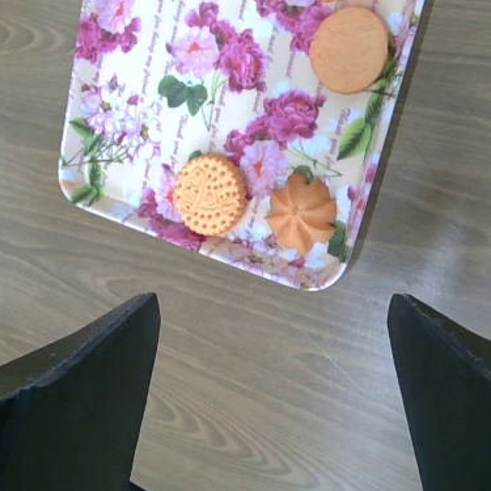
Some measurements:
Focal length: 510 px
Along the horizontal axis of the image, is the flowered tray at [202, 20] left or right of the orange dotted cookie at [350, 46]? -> left
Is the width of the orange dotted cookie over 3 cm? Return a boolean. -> true
